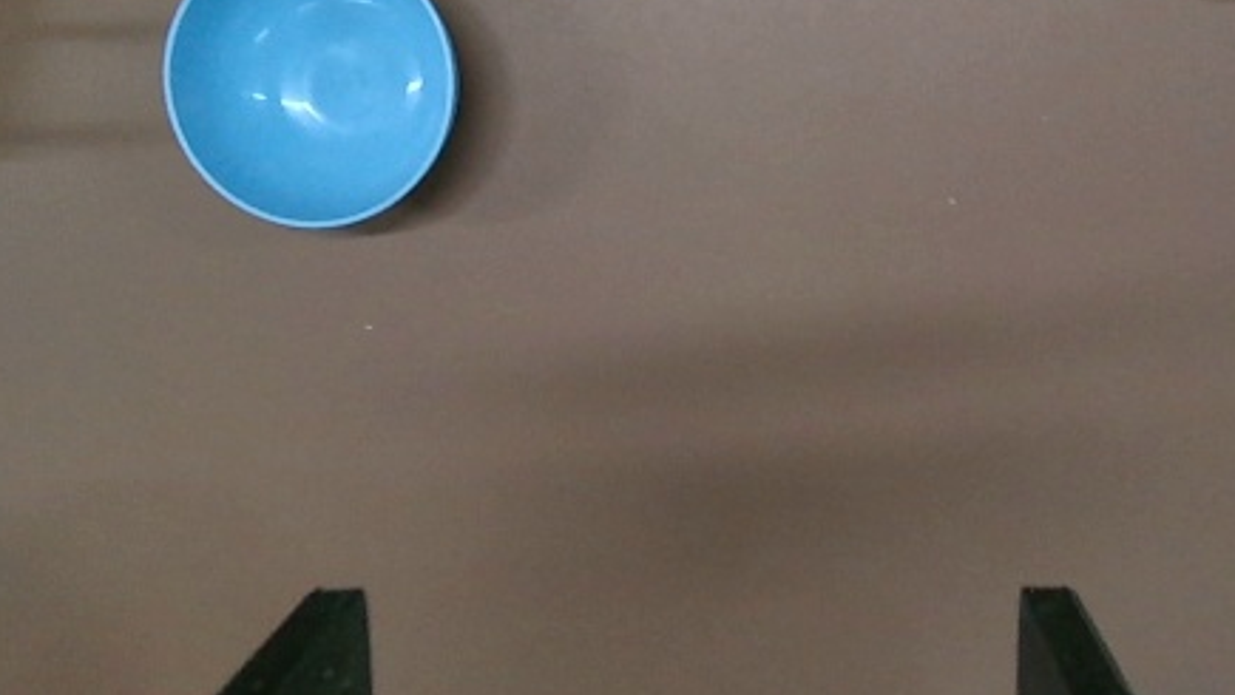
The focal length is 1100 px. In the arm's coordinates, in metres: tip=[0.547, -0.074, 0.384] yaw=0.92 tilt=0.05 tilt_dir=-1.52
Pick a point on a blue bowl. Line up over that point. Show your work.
Blue bowl: pixel (313, 83)
Going straight down, the gripper lands at: (778, 227)
Offset right in the image ≈ -0.228 m
Offset up in the image ≈ 0.075 m
Image right, in the arm's axes = (cos(yaw), sin(yaw)) = (cos(0.92), sin(0.92)) = (0.606, 0.796)
Image up, in the arm's axes = (-sin(yaw), cos(yaw)) = (-0.796, 0.606)
Move = offset right * image right + offset up * image up = -0.228 * (0.606, 0.796) + 0.075 * (-0.796, 0.606) = (-0.198, -0.136) m
New position = tip + move = (0.547, -0.074) + (-0.198, -0.136) = (0.349, -0.210) m
Length of the move = sqrt((-0.198)^2 + (-0.136)^2) = 0.240 m
Lined up before moving (within 0.02 m)? 0.240 >= 0.02, so no
